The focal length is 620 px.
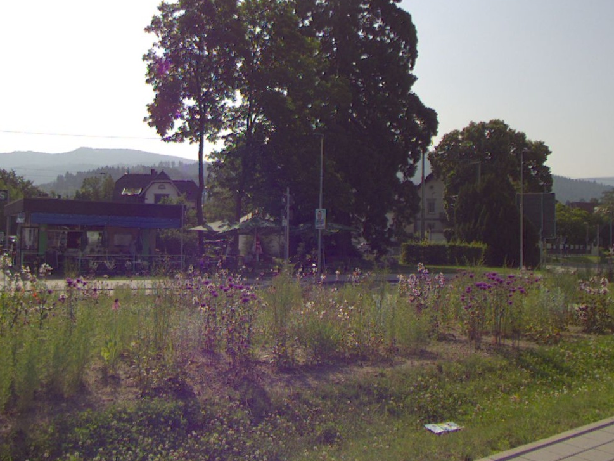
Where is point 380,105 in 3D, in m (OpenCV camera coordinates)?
(5.03, -8.58, 45.88)

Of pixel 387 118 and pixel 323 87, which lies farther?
pixel 387 118

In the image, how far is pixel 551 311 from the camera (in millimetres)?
9573

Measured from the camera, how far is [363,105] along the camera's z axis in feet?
154

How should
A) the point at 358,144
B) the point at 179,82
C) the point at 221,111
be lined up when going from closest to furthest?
the point at 179,82 < the point at 221,111 < the point at 358,144

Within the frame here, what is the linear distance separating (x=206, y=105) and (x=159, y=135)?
3.37 metres

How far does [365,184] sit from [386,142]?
12.6 ft

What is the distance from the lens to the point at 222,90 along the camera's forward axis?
39394 millimetres

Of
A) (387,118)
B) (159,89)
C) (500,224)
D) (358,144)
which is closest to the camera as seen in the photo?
(159,89)

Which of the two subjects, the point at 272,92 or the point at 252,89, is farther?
the point at 252,89

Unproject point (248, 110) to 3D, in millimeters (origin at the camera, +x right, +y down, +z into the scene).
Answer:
(-3615, -7039, 37853)

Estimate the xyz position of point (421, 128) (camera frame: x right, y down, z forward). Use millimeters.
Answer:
(8660, -7669, 50714)

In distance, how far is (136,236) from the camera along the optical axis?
101ft

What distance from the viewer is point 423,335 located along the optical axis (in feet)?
29.7

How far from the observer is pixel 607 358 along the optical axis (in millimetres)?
7869

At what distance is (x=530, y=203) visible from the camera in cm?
6284

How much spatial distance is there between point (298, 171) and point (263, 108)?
149 inches

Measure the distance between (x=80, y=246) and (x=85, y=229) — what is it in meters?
4.03

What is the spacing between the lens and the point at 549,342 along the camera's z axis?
26.5 feet

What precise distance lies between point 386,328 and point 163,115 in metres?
30.3

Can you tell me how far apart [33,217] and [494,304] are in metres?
26.0

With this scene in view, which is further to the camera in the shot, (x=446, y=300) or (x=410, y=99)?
(x=410, y=99)

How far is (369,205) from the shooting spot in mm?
52072
